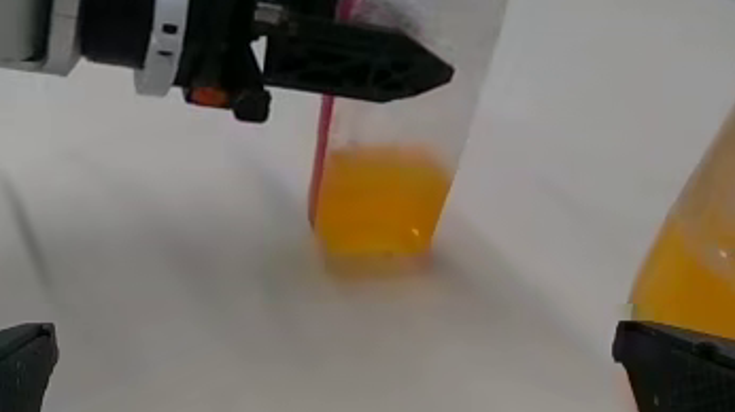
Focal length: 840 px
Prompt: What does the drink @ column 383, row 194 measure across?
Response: 6.0 centimetres

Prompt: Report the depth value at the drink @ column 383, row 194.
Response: 38.3 centimetres

